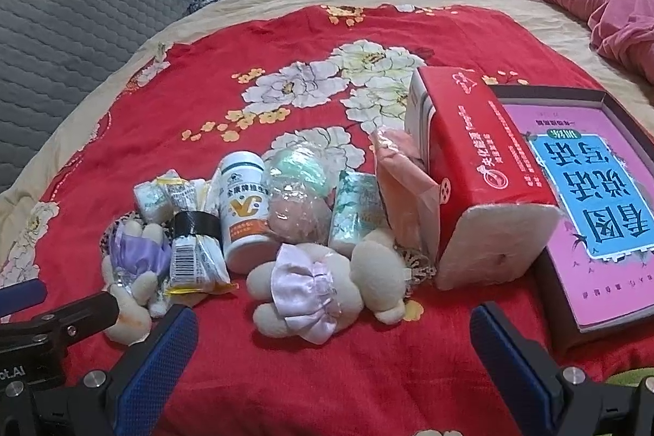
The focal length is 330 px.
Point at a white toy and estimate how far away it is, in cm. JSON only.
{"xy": [316, 292], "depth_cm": 19.7}
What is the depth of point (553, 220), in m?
0.177
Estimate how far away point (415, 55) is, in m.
0.488
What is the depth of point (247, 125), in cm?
40.4
